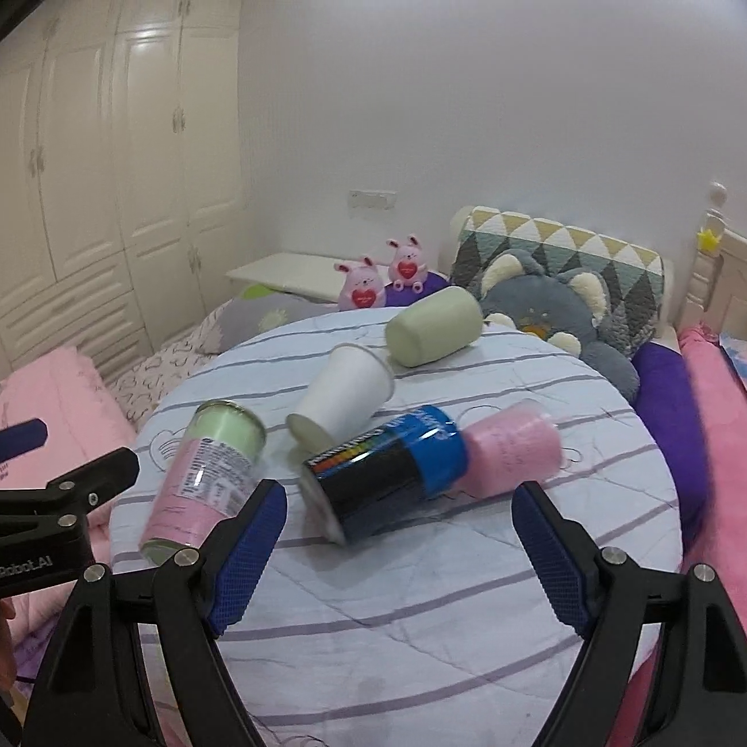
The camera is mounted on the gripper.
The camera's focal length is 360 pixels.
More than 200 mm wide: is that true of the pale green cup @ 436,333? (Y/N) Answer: N.
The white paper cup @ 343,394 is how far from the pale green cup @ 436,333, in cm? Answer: Roughly 15.1 cm.
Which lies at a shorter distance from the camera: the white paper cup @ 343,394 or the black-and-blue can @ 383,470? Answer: The black-and-blue can.
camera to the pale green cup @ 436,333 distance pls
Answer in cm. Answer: Roughly 39.2 cm.
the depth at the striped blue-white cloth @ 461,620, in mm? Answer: Roughly 185 mm.
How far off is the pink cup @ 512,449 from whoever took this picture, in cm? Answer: Roughly 24.1 cm.
